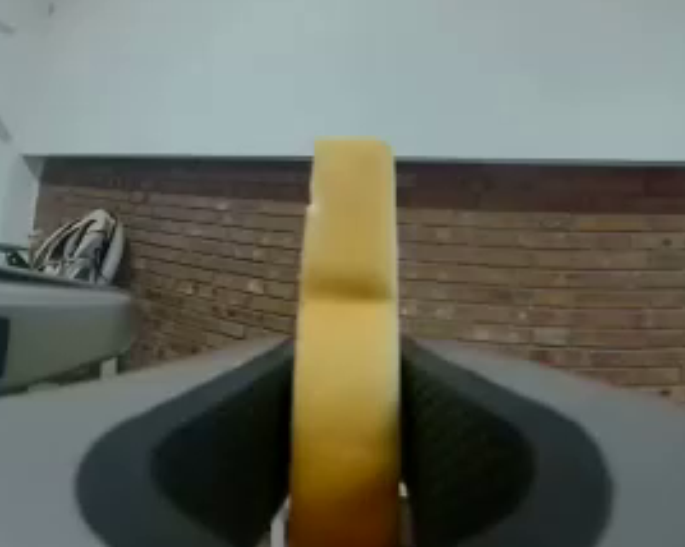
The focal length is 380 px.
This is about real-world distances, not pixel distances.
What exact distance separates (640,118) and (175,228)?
1.657 meters

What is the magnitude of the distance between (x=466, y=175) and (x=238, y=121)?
78.0cm

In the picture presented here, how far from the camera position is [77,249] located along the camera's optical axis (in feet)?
4.494

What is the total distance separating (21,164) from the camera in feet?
5.751

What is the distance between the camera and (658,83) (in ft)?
2.595

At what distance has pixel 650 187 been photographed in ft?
3.088

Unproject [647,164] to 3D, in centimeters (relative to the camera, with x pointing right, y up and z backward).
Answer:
(83.8, 24.7, -85.2)

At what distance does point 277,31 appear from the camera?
115.4 cm

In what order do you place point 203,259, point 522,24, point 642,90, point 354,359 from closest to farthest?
point 354,359, point 642,90, point 522,24, point 203,259

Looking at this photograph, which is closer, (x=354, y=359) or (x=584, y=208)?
(x=354, y=359)

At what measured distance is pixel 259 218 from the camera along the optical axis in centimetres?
137.4

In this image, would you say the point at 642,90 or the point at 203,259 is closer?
the point at 642,90

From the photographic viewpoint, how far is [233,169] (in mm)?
1401

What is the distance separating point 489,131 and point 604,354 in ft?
2.424

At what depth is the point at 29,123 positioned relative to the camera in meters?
1.676

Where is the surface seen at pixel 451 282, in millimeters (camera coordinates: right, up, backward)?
(327, -35, -1170)

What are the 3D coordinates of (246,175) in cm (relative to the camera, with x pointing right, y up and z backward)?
(-36.0, 35.2, -138.3)

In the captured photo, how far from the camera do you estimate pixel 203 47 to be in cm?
126.0

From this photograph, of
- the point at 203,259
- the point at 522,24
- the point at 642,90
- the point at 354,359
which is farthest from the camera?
the point at 203,259

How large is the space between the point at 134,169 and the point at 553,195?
1668 mm

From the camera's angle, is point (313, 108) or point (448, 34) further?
point (313, 108)

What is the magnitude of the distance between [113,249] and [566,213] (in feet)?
5.360

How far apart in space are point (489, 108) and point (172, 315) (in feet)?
4.518
